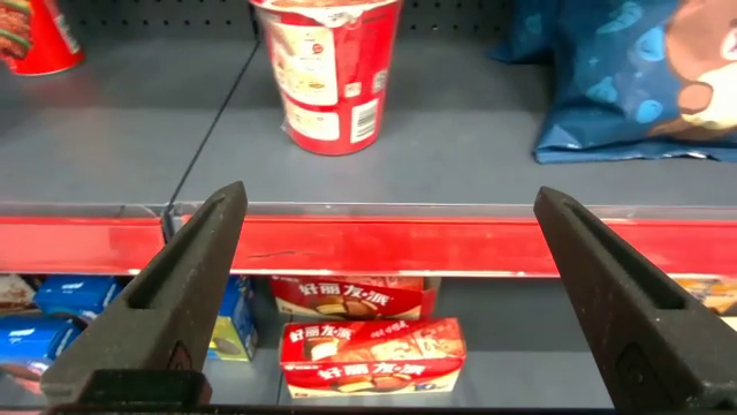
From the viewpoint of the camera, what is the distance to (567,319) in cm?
65.1

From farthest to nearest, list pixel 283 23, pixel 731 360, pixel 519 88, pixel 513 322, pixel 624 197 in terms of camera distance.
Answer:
pixel 513 322
pixel 519 88
pixel 624 197
pixel 283 23
pixel 731 360

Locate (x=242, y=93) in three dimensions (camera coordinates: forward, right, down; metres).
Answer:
(0.355, -0.117, -0.106)

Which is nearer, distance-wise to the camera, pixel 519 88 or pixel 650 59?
pixel 650 59

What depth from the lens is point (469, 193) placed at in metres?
0.257

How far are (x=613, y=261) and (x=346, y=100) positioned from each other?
0.643 feet

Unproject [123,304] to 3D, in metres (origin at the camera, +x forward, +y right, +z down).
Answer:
(0.075, -0.048, 0.020)

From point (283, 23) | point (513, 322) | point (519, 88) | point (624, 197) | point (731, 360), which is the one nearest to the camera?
point (731, 360)

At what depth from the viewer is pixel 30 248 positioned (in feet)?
0.823

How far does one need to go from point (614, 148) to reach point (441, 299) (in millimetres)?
449

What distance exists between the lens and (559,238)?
0.109m

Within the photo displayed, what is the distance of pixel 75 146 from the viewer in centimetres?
29.6

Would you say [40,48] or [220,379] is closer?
[40,48]

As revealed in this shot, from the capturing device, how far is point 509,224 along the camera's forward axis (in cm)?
24.2

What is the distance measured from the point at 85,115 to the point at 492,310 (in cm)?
63.3

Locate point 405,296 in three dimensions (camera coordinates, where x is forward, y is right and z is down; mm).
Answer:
(582, 61, 141)

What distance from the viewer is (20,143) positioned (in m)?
0.299

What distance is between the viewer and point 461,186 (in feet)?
0.859

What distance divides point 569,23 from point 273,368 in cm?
58.8

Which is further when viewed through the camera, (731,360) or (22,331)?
(22,331)

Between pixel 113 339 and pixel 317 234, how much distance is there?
18.0 cm

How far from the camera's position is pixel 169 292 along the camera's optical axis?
3.12 inches

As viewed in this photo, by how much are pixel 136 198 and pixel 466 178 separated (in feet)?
0.752
